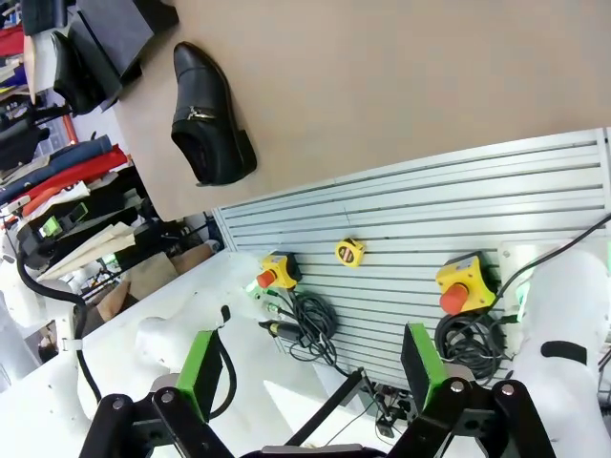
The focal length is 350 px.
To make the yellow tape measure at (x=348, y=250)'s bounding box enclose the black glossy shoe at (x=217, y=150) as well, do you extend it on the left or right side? Left
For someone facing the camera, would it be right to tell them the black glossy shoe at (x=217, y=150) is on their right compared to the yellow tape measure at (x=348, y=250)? Yes
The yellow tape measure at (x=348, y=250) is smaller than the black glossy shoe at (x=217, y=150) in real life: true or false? True
